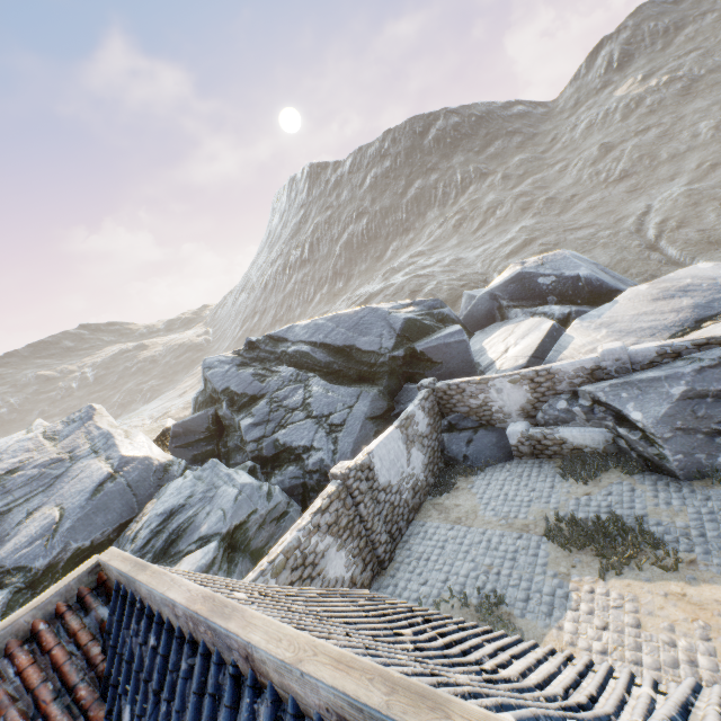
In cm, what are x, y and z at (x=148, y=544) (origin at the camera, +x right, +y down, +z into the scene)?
(-689, 598, 1170)

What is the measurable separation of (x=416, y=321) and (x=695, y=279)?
1182 centimetres

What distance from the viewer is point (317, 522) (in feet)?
29.4

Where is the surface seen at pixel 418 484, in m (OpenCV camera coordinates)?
(2.03, 4.35, 12.61)

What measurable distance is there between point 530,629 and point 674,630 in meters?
2.45

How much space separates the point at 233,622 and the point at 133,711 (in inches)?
62.4

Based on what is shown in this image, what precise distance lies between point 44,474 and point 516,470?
18.8 meters

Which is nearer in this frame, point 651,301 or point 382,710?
point 382,710

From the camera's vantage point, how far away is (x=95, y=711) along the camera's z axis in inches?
118

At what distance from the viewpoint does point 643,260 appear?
29312 millimetres

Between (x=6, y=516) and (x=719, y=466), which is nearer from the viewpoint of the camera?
(x=719, y=466)

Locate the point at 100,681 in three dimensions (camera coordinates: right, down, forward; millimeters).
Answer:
(-2292, 2829, 3182)

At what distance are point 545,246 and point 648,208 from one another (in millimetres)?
10111

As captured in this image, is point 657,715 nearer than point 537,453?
Yes

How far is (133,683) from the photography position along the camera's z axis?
9.34 feet

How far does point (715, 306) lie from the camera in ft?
43.2

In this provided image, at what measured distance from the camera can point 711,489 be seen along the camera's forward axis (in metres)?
8.95

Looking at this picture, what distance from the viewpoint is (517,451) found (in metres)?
12.9

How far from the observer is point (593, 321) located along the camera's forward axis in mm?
15547

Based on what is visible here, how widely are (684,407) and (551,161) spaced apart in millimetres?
70255

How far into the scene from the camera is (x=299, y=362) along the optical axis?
61.4ft

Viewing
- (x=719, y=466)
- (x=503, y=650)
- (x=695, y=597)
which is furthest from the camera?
(x=719, y=466)

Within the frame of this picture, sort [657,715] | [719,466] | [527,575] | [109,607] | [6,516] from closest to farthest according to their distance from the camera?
1. [657,715]
2. [109,607]
3. [527,575]
4. [719,466]
5. [6,516]
